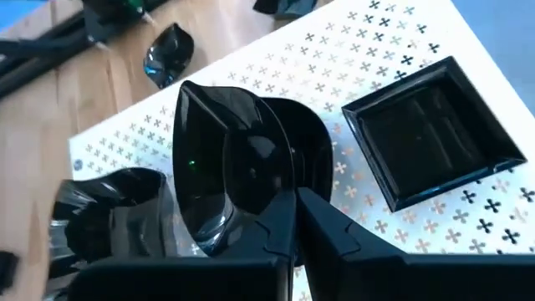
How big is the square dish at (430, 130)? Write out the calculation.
Actual size ≈ 6.5 cm
Edge pixels: (407, 77), (458, 185)
Size in pixels = √((458 − 407)² + (185 − 77)²) = 119 px
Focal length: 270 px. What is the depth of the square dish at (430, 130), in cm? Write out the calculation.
Distance from the camera = focal length × actual size / size in pixels = 270 × 6.5 / 119 = 14.7 cm
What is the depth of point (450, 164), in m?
0.14
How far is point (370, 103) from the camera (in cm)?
15.8
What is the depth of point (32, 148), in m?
0.49
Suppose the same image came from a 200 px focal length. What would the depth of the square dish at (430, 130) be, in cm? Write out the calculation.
Distance from the camera = focal length × actual size / size in pixels = 200 × 6.5 / 119 = 10.9 cm
